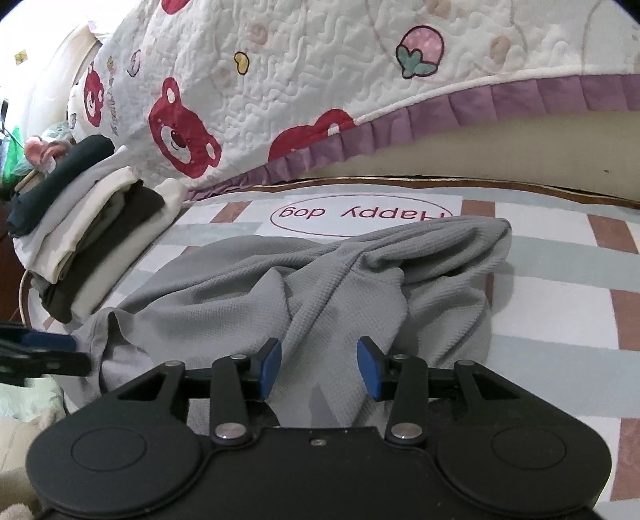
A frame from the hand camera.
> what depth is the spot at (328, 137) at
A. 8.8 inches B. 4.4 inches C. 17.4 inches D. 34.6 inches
C. 17.4 inches
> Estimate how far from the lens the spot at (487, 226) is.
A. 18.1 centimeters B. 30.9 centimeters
A. 18.1 centimeters
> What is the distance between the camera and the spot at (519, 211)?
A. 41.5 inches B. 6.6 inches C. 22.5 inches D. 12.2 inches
D. 12.2 inches
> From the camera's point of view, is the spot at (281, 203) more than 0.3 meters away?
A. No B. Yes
B. Yes
